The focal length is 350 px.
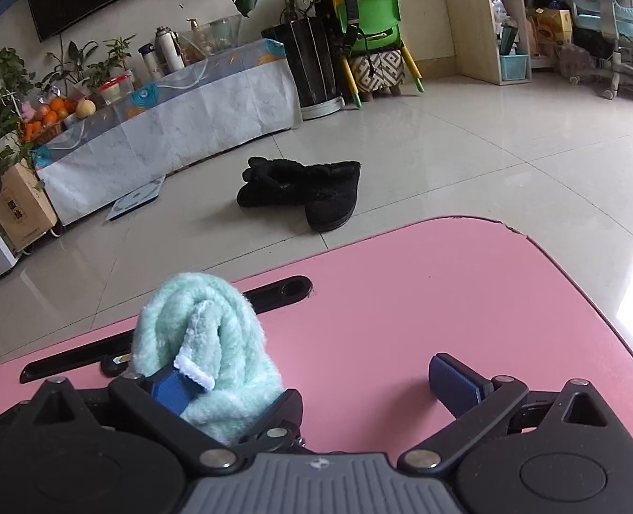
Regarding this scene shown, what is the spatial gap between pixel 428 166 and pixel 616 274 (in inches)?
22.22

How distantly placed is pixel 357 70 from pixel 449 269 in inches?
58.54

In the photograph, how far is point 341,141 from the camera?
3.874ft

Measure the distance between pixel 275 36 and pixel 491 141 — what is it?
0.959 m

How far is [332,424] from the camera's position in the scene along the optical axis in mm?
145

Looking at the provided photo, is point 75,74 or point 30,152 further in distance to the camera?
point 75,74

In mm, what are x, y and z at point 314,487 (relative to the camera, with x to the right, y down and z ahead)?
(0, 37, 48)

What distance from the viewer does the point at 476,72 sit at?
5.121ft

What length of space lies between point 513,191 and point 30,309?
1472mm

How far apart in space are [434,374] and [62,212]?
5.558ft

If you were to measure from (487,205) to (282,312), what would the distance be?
2.073 feet

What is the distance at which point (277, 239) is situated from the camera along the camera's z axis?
0.779 m

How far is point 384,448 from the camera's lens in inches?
5.12

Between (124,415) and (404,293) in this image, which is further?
(404,293)

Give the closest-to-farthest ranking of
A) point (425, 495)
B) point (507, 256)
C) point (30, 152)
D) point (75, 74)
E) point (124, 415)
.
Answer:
point (425, 495) < point (124, 415) < point (507, 256) < point (30, 152) < point (75, 74)

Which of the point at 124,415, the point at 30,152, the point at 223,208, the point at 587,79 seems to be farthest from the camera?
the point at 587,79

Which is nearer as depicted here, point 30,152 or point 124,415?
point 124,415

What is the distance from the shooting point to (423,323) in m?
0.177

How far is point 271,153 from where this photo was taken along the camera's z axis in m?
1.243

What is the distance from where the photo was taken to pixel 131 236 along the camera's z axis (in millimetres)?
1037

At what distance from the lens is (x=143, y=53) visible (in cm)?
127.1

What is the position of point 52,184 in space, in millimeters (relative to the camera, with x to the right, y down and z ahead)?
(-1195, -344, 1222)

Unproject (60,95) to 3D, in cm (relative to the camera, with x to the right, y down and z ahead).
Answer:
(-128.6, -83.7, 126.3)
